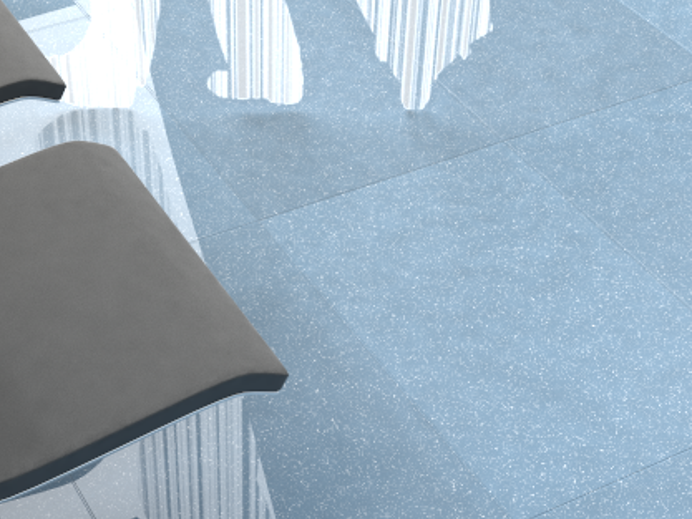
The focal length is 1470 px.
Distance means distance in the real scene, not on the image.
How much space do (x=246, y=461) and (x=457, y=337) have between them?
16.0 inches

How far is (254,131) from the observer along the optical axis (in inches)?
104

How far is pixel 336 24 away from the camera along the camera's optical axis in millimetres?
2938

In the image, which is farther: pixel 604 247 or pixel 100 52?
pixel 100 52

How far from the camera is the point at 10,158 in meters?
2.55

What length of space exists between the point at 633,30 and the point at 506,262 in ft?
2.60

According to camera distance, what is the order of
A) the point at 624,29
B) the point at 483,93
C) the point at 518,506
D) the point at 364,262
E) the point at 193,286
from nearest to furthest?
the point at 193,286 < the point at 518,506 < the point at 364,262 < the point at 483,93 < the point at 624,29

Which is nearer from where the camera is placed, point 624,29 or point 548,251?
point 548,251

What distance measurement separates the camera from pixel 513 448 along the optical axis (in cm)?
207

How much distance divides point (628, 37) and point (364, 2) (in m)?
0.64

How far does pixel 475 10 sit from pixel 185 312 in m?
1.13

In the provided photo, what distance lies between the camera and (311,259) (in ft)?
7.79

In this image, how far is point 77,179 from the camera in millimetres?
1834

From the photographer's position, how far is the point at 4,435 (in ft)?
5.03

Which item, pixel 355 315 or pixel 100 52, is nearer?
pixel 355 315

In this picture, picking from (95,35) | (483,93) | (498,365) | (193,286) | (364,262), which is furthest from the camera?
(483,93)

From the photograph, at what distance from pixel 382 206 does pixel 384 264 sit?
0.15 m

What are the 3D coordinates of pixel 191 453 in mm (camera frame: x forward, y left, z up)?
(2039, 215, -271)

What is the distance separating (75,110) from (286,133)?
1.28 ft

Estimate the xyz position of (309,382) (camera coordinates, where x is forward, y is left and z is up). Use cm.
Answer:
(216, 5, -18)

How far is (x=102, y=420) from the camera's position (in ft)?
5.05

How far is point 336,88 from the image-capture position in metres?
2.76

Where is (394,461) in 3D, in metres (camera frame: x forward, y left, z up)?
(2.04, -0.07, -0.28)
